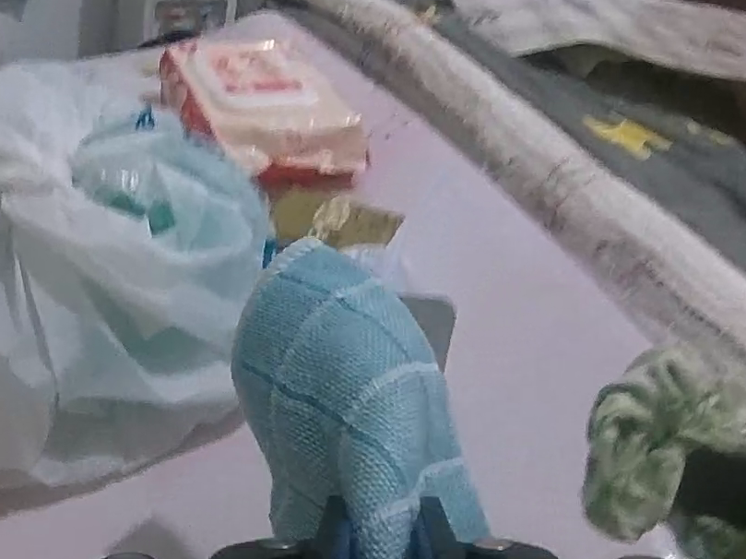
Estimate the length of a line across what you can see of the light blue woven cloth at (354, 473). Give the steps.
Real size: about 4.2 cm
Opposite edges: (273, 482), (463, 461)
Size in pixels = sqrt((463 - 273)^2 + (482 - 461)^2) = 191 px
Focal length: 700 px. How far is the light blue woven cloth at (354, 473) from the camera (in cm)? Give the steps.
Distance from the camera = focal length * real size / size in pixels = 700 * 4.2 / 191 = 15.4 cm
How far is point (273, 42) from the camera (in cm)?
52.4
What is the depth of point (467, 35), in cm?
60.1
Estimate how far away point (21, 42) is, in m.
1.577
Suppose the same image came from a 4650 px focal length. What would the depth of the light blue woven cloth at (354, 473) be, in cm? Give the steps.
Distance from the camera = focal length * real size / size in pixels = 4650 * 4.2 / 191 = 102.3 cm
